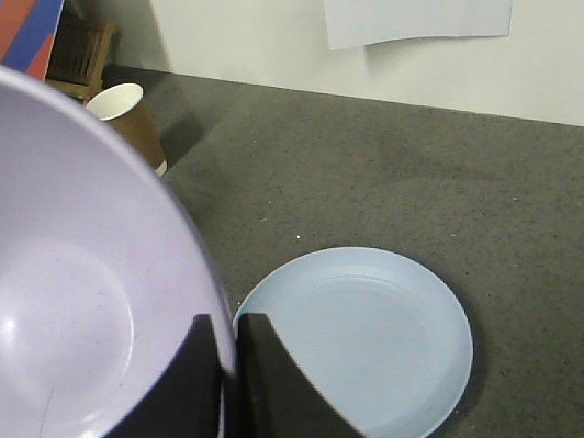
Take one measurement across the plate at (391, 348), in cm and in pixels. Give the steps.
Physical size ≈ 21.3 cm
Opposite edges: (294, 260), (455, 405)
Size in pixels = sqrt((455 - 294)^2 + (405 - 260)^2) = 217 px
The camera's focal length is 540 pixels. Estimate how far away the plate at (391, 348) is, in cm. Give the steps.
Distance = focal length * physical size / size in pixels = 540 * 21.3 / 217 = 53.0 cm
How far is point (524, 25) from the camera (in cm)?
60.7
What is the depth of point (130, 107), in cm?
73.6
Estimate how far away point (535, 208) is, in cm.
57.9
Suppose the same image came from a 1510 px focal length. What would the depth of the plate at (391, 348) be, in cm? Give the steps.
Distance = focal length * physical size / size in pixels = 1510 * 21.3 / 217 = 148.2 cm
